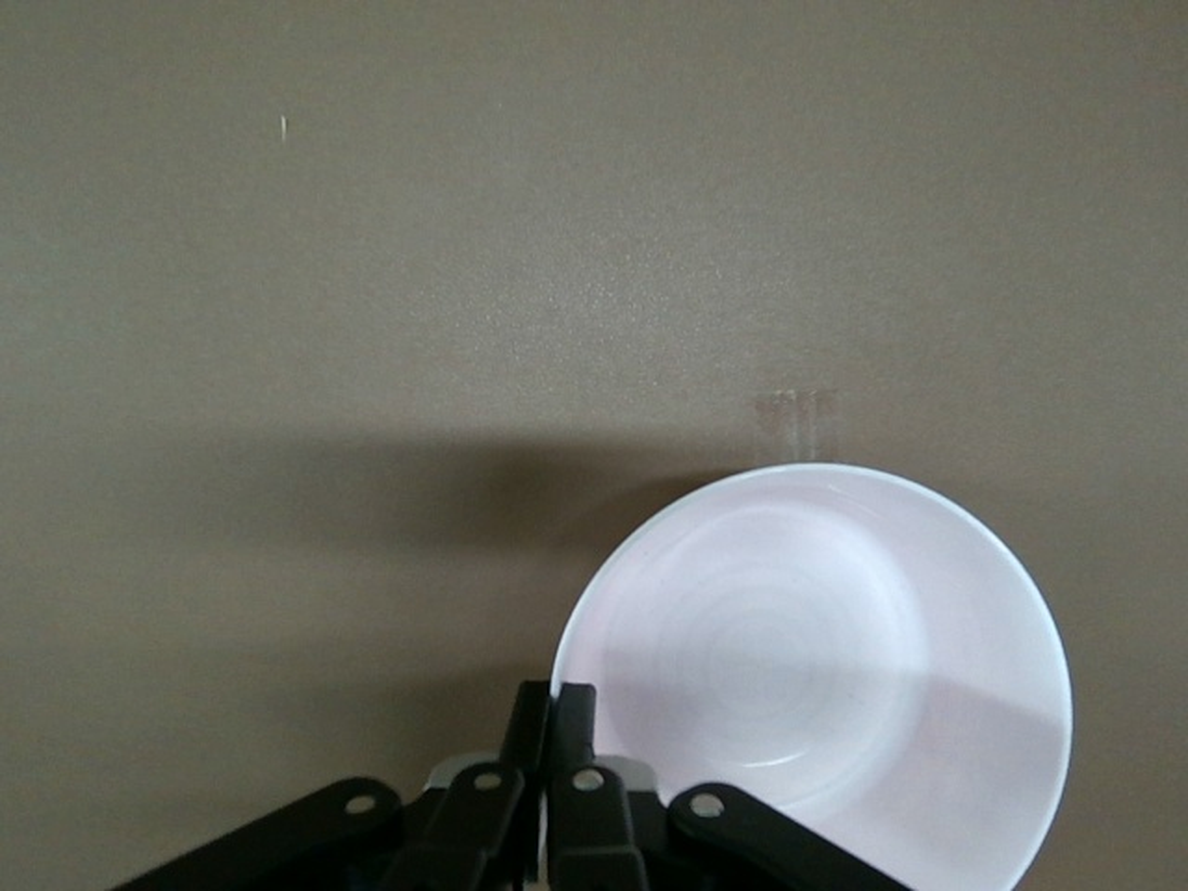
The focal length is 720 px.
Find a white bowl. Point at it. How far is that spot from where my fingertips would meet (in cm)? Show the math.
Where the fingertips would meet: pixel (554, 725), depth ≈ 16.4 cm
White bowl: pixel (813, 639), depth ≈ 19.5 cm
Ahead = object depth - fingertip depth = 19.5 - 16.4 = 3.1 cm
Right of the fingertips ≈ 6.9 cm
Down from the fingertips ≈ -1.2 cm
Straight-line distance = √(ahead² + right² + down²) = √(3.1² + 6.9² + (-1.2)²) = 7.7 cm
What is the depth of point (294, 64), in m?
0.18
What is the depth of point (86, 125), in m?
0.18
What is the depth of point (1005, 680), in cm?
16.5
